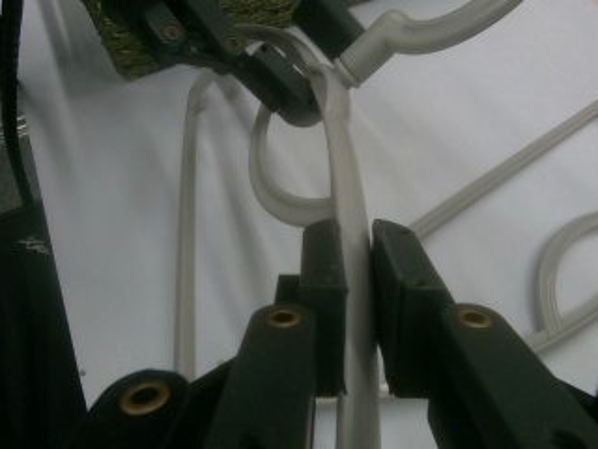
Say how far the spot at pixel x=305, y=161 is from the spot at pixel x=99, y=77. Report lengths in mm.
191 millimetres
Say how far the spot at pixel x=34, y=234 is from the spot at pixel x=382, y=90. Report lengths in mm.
325 millimetres
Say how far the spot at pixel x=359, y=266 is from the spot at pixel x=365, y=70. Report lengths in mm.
120 millimetres
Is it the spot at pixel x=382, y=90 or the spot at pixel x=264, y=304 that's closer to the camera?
the spot at pixel x=264, y=304
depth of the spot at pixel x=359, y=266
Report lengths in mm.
96 millimetres
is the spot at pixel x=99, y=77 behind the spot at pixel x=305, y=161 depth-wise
yes
